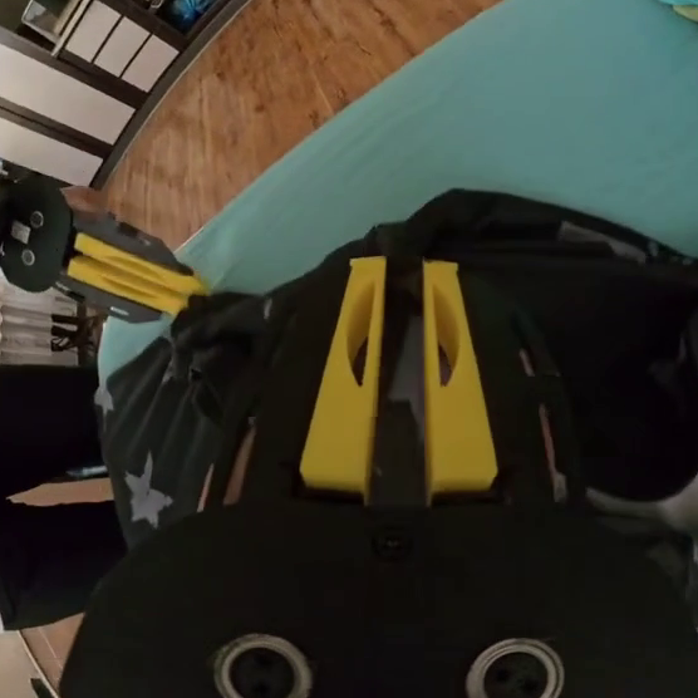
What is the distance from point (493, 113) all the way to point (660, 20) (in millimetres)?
157

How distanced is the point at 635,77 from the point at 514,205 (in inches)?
5.11

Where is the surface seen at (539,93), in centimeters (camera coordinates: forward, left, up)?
(16.6, -12.4, 16.3)

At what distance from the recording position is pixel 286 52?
118.7 cm

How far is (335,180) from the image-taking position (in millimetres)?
257

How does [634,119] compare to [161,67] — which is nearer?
[634,119]

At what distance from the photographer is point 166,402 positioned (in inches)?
13.96

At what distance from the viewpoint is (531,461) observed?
64 millimetres

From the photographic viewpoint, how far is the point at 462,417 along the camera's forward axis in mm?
72

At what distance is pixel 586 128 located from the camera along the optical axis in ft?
0.500

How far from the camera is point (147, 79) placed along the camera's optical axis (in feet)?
5.731

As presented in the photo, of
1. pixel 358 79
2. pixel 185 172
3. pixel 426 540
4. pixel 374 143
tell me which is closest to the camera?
pixel 426 540

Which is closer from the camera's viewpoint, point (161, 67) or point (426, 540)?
point (426, 540)

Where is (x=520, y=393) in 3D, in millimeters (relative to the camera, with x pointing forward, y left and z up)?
(74, -38, -11)

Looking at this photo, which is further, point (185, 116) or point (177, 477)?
point (185, 116)

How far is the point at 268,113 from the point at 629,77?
1.442 m

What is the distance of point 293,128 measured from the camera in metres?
1.119

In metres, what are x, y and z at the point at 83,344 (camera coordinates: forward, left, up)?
(2.073, 1.819, -0.062)

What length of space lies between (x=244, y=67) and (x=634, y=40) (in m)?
1.889

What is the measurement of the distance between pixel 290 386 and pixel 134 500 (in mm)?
431

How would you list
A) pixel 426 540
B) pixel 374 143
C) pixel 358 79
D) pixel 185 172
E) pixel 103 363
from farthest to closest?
pixel 185 172, pixel 358 79, pixel 103 363, pixel 374 143, pixel 426 540

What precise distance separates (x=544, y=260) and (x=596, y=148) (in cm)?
8.1

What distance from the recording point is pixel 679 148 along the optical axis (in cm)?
12.1
